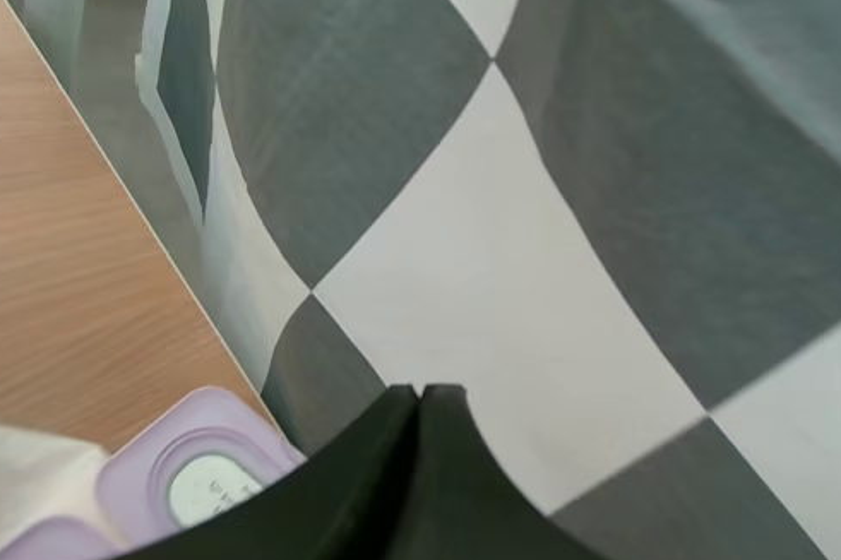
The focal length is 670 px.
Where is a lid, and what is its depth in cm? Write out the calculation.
Location: (206, 475)
Edges: (115, 525), (260, 416)
Span in pixels = √((260 − 115)² + (525 − 416)²) = 181 px
Physical span ≈ 7.0 cm
Depth = focal length × physical span / span in pixels = 670 × 7.0 / 181 = 25.9 cm
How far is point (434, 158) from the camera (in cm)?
28.4
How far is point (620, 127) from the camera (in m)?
0.21
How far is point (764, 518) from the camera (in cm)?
20.0
